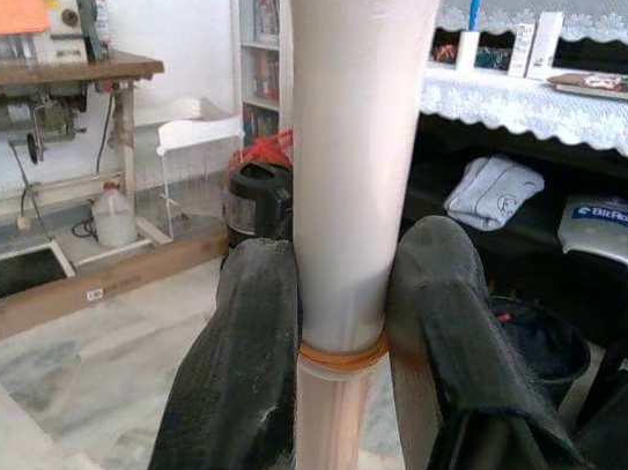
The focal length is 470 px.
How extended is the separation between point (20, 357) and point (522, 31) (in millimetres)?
1571

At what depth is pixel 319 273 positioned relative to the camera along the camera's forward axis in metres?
0.09

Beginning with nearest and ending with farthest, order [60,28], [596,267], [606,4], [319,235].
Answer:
[319,235] → [596,267] → [606,4] → [60,28]

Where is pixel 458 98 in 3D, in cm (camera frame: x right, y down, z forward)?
(36.0, -34.0, 116.5)

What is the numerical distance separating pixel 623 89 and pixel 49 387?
1.52m

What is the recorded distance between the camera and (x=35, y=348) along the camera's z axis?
131.1 cm

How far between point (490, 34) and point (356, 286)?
145.3cm

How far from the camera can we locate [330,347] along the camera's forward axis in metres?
0.10

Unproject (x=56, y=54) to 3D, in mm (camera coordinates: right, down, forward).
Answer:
(-763, -534, 1365)

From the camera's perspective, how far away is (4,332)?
1.33 meters

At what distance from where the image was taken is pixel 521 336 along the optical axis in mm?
1004

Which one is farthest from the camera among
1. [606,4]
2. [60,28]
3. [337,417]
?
[60,28]

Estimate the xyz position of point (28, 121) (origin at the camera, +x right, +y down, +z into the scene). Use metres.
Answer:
(-0.931, -0.370, 1.503)

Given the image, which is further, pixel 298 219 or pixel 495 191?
pixel 495 191

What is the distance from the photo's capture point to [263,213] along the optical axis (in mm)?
1413

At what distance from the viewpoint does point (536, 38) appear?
1.13 metres

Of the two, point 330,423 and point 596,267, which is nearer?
point 330,423

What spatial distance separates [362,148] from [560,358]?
109.0 centimetres

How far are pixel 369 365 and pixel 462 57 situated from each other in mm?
1279

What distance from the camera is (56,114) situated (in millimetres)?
1523

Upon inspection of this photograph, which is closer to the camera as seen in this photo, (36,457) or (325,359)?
(325,359)

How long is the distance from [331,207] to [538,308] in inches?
45.16

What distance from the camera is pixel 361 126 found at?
0.242 feet
